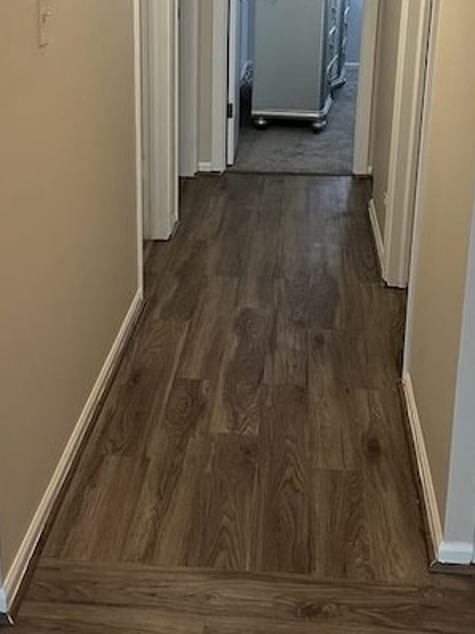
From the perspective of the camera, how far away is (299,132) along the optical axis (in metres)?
5.96

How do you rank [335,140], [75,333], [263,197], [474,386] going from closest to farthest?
1. [474,386]
2. [75,333]
3. [263,197]
4. [335,140]

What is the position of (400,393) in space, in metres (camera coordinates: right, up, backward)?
(0.51, -0.23, -2.93)

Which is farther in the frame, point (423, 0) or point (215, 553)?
point (423, 0)

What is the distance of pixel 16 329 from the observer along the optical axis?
1.94m

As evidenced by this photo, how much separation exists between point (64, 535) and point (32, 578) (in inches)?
6.3

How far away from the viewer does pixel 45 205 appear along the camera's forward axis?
2081 millimetres

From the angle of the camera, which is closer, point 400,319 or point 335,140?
point 400,319

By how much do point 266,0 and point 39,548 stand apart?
4.28m

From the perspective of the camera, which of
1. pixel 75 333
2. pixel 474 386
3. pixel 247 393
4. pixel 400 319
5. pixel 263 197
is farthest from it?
pixel 263 197

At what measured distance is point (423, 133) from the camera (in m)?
2.68

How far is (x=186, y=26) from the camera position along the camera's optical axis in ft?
14.6

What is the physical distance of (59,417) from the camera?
237cm

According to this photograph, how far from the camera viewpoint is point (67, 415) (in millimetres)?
2453

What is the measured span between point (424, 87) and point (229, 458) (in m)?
1.38

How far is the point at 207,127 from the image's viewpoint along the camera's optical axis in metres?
5.04

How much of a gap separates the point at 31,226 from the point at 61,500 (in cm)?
77

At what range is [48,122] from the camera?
2047 millimetres

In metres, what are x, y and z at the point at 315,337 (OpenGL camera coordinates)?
(0.28, -0.06, -3.27)

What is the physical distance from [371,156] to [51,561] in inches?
130

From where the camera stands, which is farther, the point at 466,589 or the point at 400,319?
the point at 400,319

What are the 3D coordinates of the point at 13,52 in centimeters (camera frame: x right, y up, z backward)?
(-45, 53, -177)

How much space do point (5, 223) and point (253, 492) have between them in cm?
103
